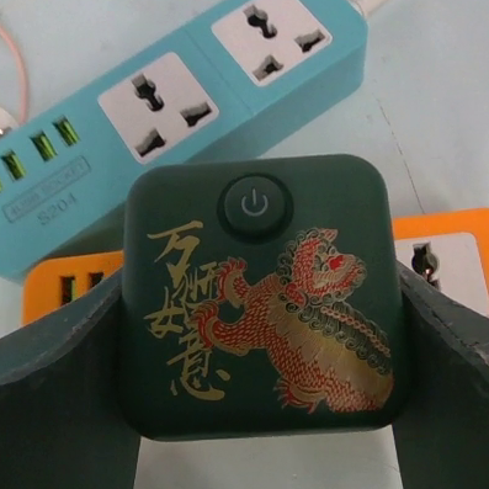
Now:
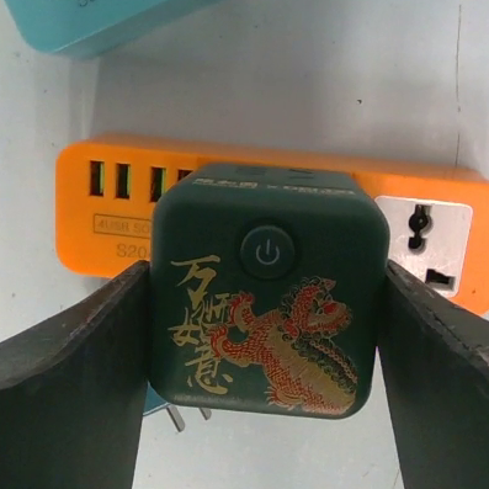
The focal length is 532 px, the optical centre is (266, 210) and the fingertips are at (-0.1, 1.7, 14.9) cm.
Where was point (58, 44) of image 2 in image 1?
[19, 265]
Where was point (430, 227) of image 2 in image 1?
[437, 266]
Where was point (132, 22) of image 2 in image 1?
[91, 230]
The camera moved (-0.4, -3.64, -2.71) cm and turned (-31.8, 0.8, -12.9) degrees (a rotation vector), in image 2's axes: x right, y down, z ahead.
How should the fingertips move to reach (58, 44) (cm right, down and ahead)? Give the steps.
In image 1: (19, 265)
Lens distortion: small
Without the rotation = (19, 265) rotated by (31.8, -0.8, 12.9) degrees = (5, -117)
Shift in y = -117 - 44 = -161 px
Pixels from centre = -117 - 210 = -327 px
Depth = (focal length * move down - pixels from centre * move ahead) / shift = (532 * (-3.64) - (-327) * (-2.71)) / (-161) = (-1936.48 - 886.17) / (-161) = -2822.65 / (-161) = 17.5 cm
Right of the camera = (x - centre x) * depth / focal length = (58 - 266) * 17.5 / 532 = -6.8 cm
Down from the camera = (y - centre y) * depth / focal length = (44 - 210) * 17.5 / 532 = -5.5 cm
From the fingertips = (right, down, depth) - fingertips = (-6.8, -5.5, 17.5) - (-0.1, 1.7, 14.9) = (-6.7, -7.2, 2.6) cm
Between the fingers? no
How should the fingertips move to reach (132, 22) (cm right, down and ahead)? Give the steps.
In image 1: (91, 230)
Lens distortion: small
Without the rotation = (91, 230) rotated by (31.8, -0.8, 12.9) degrees = (89, -143)
Shift in y = -143 - 22 = -165 px
Pixels from centre = -143 - 210 = -353 px
Depth = (focal length * move down - pixels from centre * move ahead) / shift = (532 * (-3.64) - (-353) * (-2.71)) / (-165) = (-1936.48 - 956.63) / (-165) = -2893.11 / (-165) = 17.5 cm
Right of the camera = (x - centre x) * depth / focal length = (132 - 266) * 17.5 / 532 = -4.4 cm
Down from the camera = (y - centre y) * depth / focal length = (22 - 210) * 17.5 / 532 = -6.2 cm
From the fingertips = (right, down, depth) - fingertips = (-4.4, -6.2, 17.5) - (-0.1, 1.7, 14.9) = (-4.3, -7.9, 2.6) cm
Between the fingers? no
